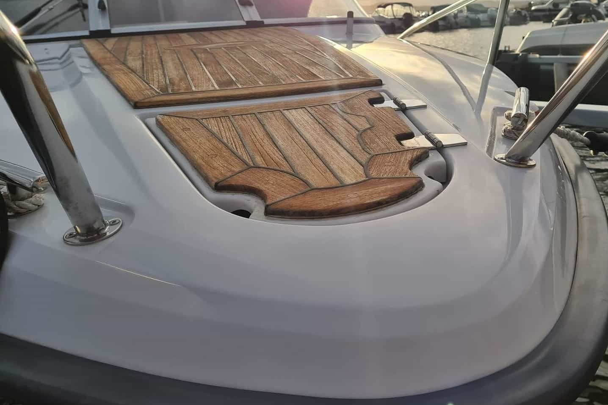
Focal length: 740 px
Operator: Tell me the distance from the camera to the teak hatch cover at pixel (224, 65). Roughly is fine. Write numbers in words.
Robot: two hundred twenty-four centimetres
